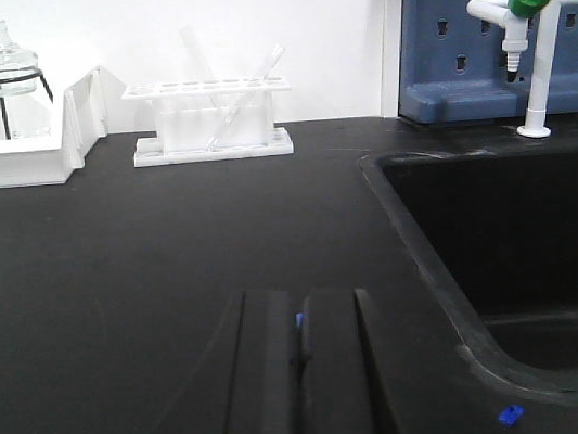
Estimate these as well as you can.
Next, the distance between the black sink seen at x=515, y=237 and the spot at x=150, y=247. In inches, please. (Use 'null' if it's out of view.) 20.0 in
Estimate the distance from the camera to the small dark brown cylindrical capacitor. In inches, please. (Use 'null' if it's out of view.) null
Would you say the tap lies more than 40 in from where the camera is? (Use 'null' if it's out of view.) no
